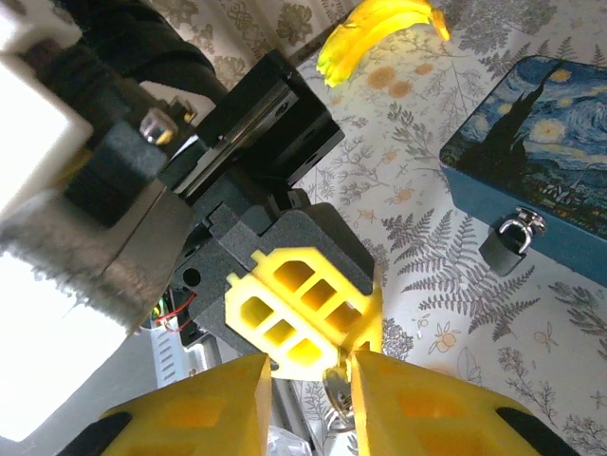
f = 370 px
How far must the arm move sideways so the gripper is aligned with the small dark padlock at (x=512, y=243)? No need to be exact. 17 centimeters to the right, more or less.
What is the depth gap between the gripper fingertips and the small dark padlock at (x=512, y=243), along the approach direction only? No need to be exact. 19 centimeters from the fingertips.
How big is the gap between the gripper tips and the blue painted tin at (x=536, y=142)? No need to be exact. Approximately 27 centimeters.
